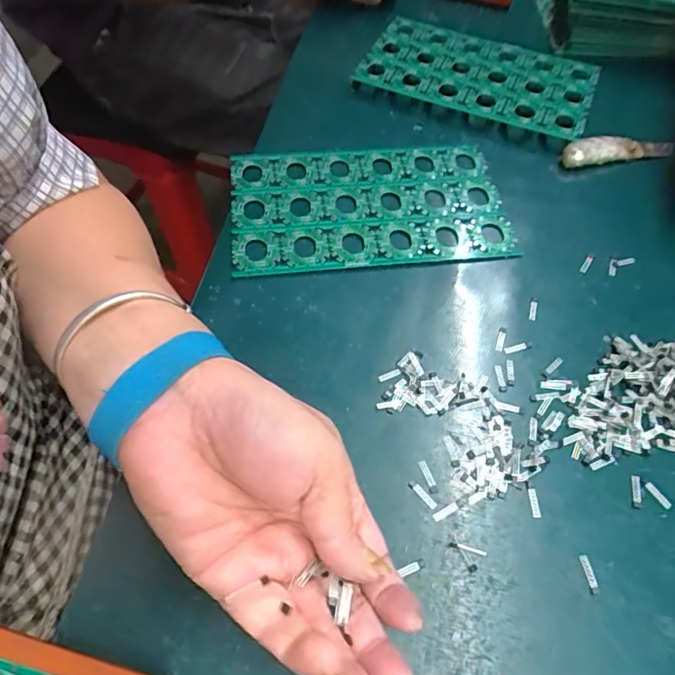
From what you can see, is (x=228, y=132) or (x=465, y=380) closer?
(x=465, y=380)

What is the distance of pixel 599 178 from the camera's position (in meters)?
0.424

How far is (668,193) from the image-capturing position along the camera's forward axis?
0.419 metres

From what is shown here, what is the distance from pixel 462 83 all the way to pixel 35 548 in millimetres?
489

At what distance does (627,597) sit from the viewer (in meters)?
0.243

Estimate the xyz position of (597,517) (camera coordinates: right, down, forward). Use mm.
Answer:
(136, 94, 263)

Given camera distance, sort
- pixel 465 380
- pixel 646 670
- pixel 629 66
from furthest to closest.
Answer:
1. pixel 629 66
2. pixel 465 380
3. pixel 646 670

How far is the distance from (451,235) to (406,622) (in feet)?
0.860

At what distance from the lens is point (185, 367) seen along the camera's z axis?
7.92 inches

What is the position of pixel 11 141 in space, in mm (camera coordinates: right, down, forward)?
(-156, -94, 240)

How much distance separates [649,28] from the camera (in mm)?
547

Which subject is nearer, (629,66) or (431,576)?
(431,576)

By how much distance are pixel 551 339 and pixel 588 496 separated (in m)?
0.102

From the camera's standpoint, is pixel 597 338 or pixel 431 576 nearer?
pixel 431 576

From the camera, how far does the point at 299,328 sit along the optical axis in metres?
0.320

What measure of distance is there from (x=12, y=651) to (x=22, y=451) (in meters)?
0.084

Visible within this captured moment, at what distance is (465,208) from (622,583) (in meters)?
0.265

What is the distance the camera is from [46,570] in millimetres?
263

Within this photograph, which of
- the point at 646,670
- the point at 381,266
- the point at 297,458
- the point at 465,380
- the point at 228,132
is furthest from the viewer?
the point at 228,132

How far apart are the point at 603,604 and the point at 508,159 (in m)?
0.338

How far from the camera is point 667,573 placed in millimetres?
250

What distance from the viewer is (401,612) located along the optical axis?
197 mm

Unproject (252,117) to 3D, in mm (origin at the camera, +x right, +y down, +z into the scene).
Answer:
(-107, -276, 631)
